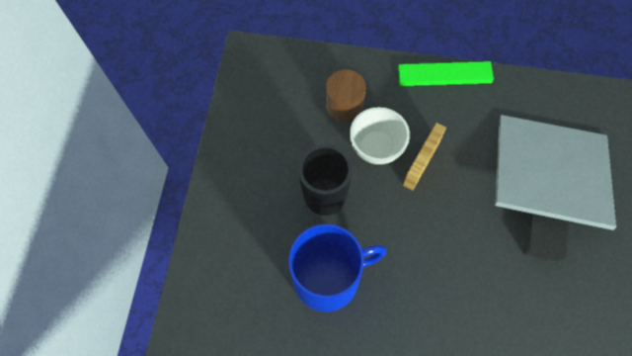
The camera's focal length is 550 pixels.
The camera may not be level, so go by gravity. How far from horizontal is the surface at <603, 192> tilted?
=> 13 deg.
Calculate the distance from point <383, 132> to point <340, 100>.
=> 3.5 inches.
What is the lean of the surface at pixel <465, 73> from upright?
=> 90 deg.
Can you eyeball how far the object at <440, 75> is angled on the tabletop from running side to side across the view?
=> 2 deg.
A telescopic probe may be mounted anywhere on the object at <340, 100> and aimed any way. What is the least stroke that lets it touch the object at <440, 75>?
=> 2.6 inches.
